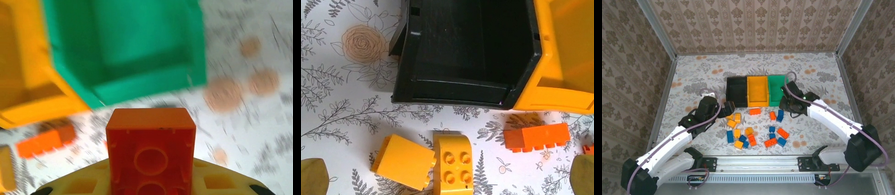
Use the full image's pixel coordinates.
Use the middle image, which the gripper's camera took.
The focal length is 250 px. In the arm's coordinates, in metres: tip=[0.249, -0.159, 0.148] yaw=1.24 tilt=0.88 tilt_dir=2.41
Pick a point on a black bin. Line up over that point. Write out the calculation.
Black bin: at (467, 9)
Spot straight below the gripper: (390, 167)
Offset right in the picture ≈ 0.088 m
Offset up in the picture ≈ 0.176 m
Picture right, in the arm's axes = (cos(yaw), sin(yaw)) = (cos(1.24), sin(1.24)) = (0.325, 0.946)
Picture up, in the arm's axes = (-sin(yaw), cos(yaw)) = (-0.946, 0.325)
Move = offset right · picture right + offset up · picture up = 0.088 · (0.325, 0.946) + 0.176 · (-0.946, 0.325) = (-0.138, 0.140) m
New position = tip + move = (0.249, -0.159) + (-0.138, 0.140) = (0.111, -0.019) m
Distance to move = √((-0.138)² + 0.140²) = 0.197 m
Lined up already (within 0.02 m)? 0.197 ≥ 0.02, so no
